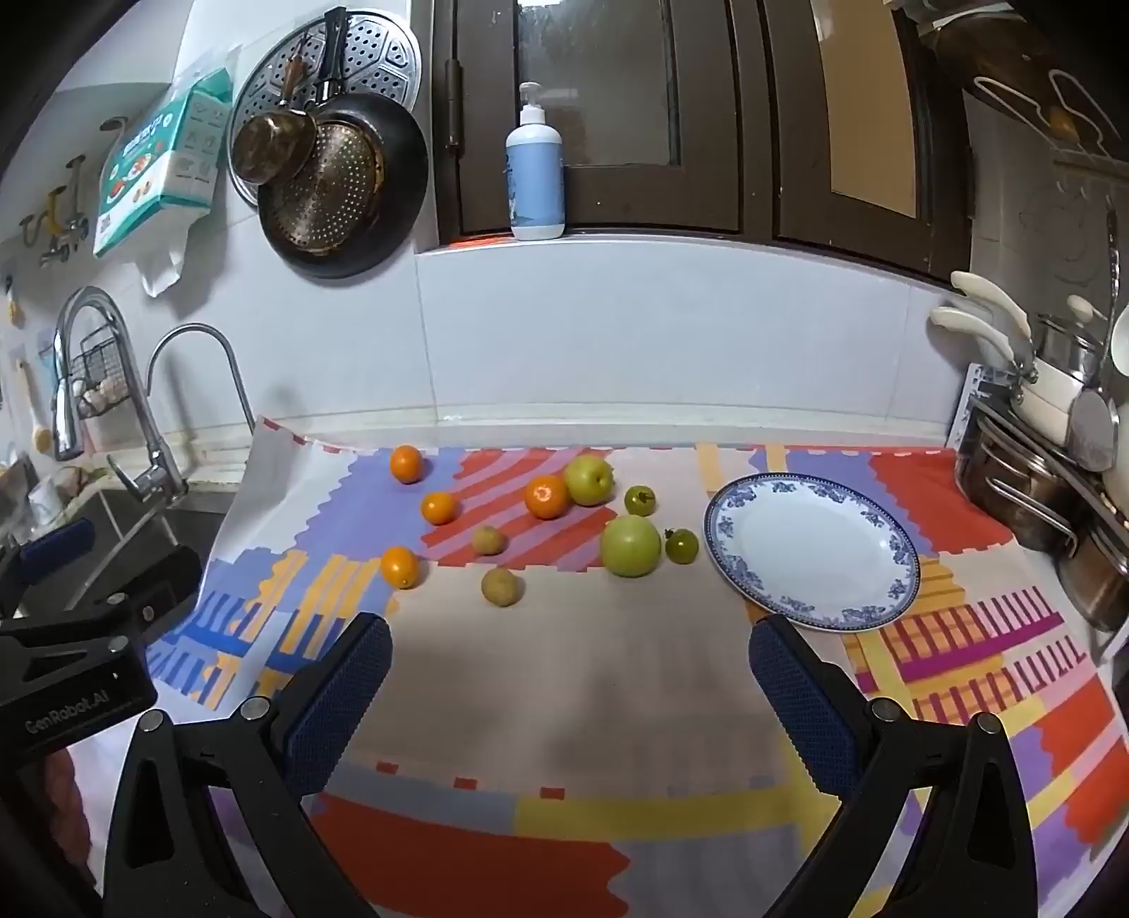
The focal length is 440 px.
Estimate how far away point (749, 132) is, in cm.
35.1
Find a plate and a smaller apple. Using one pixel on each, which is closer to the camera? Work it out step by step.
Plate: at (811, 551), depth ≈ 35.0 cm
Smaller apple: at (589, 481), depth ≈ 40.3 cm
Depths: 35.0 < 40.3
Answer: plate
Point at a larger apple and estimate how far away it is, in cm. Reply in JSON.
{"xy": [631, 546], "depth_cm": 32.7}
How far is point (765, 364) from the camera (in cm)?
45.0
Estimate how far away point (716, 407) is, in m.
0.48
